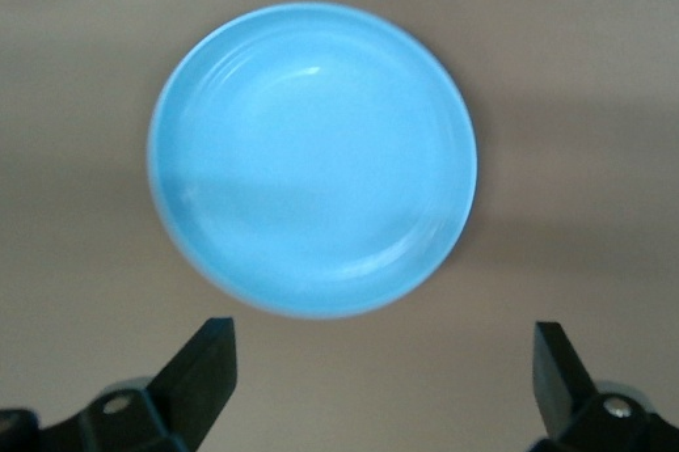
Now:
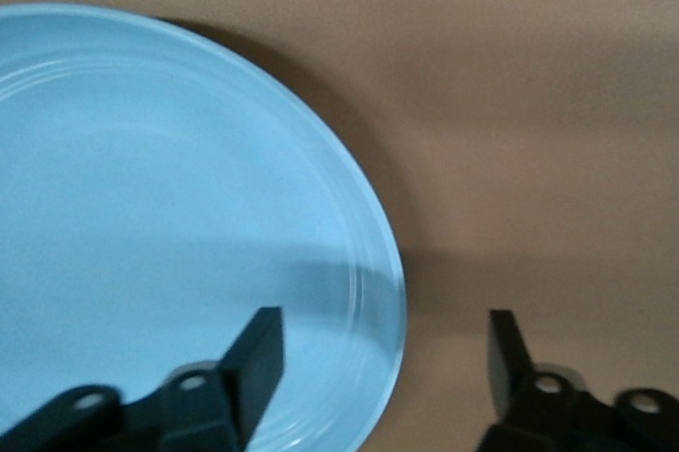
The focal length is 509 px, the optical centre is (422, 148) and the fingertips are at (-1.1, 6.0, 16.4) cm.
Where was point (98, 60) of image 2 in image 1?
[316, 34]
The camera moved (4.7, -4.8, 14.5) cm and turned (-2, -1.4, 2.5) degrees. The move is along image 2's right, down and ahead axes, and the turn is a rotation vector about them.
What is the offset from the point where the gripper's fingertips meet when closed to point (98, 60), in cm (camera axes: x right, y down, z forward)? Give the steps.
Match in image 1: (316, 34)
Lens distortion: small
With the camera's turn undone = (316, 34) rotated by (2, 1.4, -2.5) degrees = (323, 20)
Shift in x = 323 - 98 = 225 px
Pixels from centre = 323 - 422 = -99 px
Depth = (focal length · move right - pixels from centre · move ahead) / shift = (509 · 4.7 - (-99) · 14.5) / 225 = (2392.3 - (-1435.5)) / 225 = 3827.8 / 225 = 17.0 cm
Right of the camera = (x - centre x) · depth / focal length = (98 - 422) · 17.0 / 509 = -10.8 cm
Down from the camera = (y - centre y) · depth / focal length = (60 - 148) · 17.0 / 509 = -2.9 cm
From the fingertips = (right, down, depth) - fingertips = (-10.8, -2.9, 17.0) - (-1.1, 6.0, 16.4) = (-9.7, -8.9, 0.6) cm
Between the fingers? no
